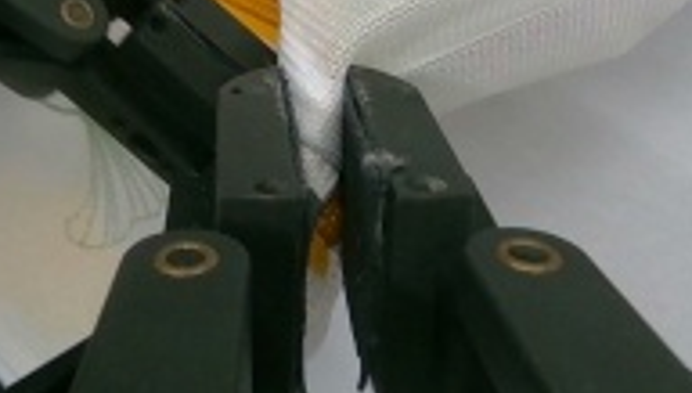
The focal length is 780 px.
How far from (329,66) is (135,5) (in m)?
0.035

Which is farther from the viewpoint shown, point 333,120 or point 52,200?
point 52,200

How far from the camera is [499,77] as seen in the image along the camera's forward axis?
138 mm

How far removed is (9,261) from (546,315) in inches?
5.72

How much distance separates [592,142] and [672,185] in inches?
0.67

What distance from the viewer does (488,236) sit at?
0.078m

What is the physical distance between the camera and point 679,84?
0.171 meters

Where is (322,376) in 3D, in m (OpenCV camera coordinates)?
(-0.005, 0.036, 0.162)

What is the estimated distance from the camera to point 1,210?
0.182 meters

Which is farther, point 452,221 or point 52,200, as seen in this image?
point 52,200

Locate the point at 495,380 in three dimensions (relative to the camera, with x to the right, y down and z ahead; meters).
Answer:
(0.012, 0.015, 0.070)

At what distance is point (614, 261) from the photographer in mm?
162

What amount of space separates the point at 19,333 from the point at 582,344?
142mm

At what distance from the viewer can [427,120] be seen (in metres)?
0.094

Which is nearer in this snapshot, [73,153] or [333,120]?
[333,120]

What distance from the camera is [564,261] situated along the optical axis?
0.247 ft

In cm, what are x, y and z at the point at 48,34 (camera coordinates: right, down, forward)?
(-4.0, -2.2, 10.1)

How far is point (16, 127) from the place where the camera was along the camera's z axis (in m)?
0.188

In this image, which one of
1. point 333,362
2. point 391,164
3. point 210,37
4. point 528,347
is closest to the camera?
point 528,347

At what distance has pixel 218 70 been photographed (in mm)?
111

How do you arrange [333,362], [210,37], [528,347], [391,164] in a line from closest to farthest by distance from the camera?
1. [528,347]
2. [391,164]
3. [210,37]
4. [333,362]

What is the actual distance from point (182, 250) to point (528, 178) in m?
0.109

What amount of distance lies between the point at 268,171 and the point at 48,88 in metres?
0.051
